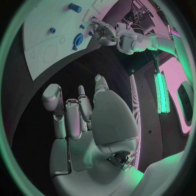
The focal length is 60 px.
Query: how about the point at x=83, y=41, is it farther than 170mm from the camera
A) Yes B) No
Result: A
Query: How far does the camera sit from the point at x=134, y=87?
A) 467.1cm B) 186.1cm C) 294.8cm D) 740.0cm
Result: B
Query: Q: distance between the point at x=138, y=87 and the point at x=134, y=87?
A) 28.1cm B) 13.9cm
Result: B
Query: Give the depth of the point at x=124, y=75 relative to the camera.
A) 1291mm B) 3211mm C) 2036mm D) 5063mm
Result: C
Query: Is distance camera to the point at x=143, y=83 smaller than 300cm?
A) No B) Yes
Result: B
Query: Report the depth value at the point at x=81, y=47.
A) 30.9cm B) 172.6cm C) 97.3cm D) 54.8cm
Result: A
